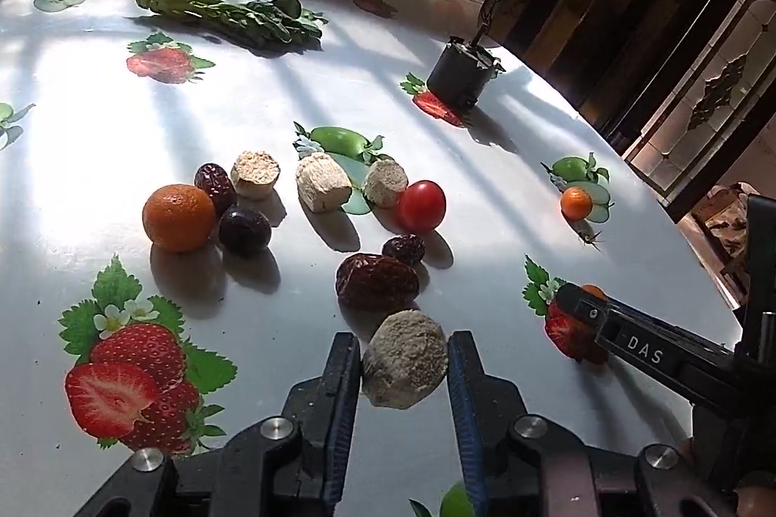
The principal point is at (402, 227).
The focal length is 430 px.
Q: Taking the camera as the origin, where is the wrinkled brown date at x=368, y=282? Express it as x, y, z in meters along x right, y down, z forward.
A: (-0.017, 0.025, 0.206)
